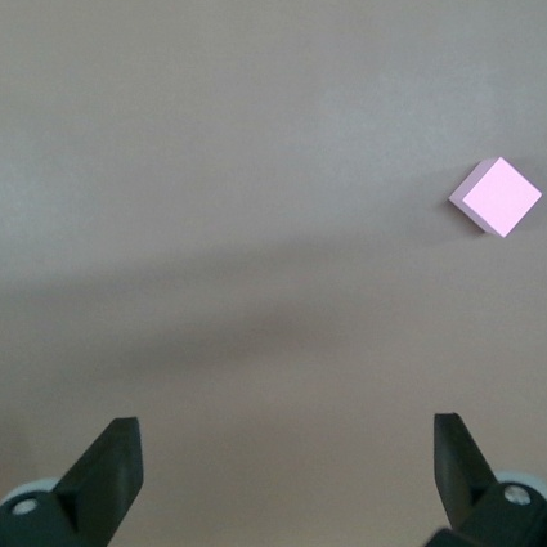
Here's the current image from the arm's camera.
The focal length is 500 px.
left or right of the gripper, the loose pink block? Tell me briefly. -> The loose pink block? right.
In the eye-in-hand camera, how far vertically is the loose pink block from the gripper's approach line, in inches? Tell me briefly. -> Approximately 2.5 inches up.
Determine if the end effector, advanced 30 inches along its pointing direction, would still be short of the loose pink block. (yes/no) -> No.
